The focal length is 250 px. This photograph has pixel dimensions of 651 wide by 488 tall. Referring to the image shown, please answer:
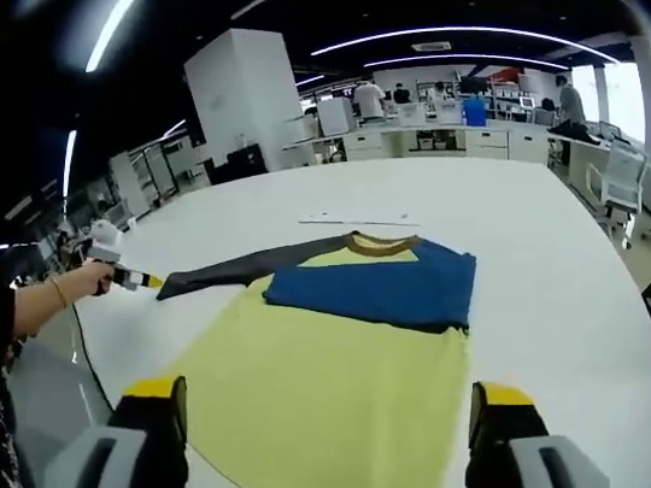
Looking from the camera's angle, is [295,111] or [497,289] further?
[295,111]

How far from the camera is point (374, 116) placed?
402.2 centimetres

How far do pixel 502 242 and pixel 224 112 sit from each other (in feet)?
10.76

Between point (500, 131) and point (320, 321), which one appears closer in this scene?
point (320, 321)

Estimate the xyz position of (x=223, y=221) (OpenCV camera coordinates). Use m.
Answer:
(-0.351, -0.084, 0.829)

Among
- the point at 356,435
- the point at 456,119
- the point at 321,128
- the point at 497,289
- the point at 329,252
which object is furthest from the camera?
the point at 321,128

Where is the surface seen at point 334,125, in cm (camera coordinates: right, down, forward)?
(9.3, -120.4, 238.8)

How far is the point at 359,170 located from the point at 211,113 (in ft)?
9.35

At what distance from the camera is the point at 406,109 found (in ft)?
6.57

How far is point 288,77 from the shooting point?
299.2 centimetres

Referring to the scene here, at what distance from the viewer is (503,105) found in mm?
4050

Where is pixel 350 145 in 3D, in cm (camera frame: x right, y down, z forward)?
(24.2, -97.4, 235.9)

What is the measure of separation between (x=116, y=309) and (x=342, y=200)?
69.3 cm

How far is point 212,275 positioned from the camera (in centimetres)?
48.4

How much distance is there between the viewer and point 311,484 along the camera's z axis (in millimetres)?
140

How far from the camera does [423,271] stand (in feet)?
1.15

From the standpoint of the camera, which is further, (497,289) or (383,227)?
(383,227)

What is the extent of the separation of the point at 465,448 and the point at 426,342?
0.13m

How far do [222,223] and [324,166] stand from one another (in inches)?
22.62

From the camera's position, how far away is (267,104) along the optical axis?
273.0cm

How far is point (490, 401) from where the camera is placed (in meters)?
0.07

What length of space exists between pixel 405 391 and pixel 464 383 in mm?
60

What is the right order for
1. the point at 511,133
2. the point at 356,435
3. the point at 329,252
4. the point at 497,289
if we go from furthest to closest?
the point at 511,133 → the point at 329,252 → the point at 497,289 → the point at 356,435
